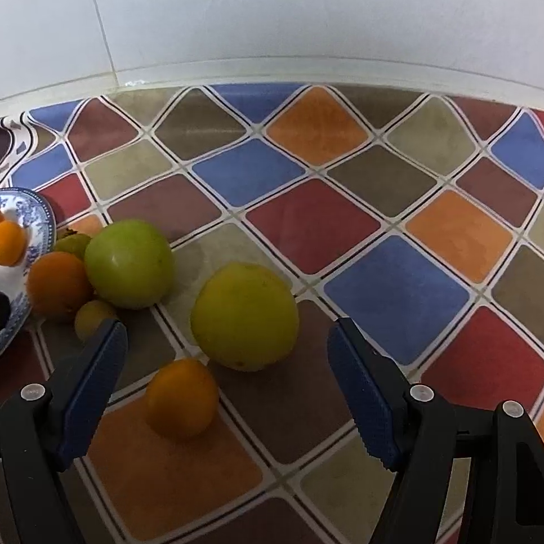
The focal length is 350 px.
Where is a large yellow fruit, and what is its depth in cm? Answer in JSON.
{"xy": [245, 321], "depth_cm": 13.9}
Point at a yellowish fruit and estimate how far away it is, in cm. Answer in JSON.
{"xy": [98, 308], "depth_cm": 17.5}
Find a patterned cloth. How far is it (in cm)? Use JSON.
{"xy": [461, 227], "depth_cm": 20.8}
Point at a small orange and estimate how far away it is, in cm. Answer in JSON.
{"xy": [182, 392], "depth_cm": 13.3}
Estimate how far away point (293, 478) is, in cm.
12.3
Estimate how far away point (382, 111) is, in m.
0.273
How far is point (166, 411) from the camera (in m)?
0.130
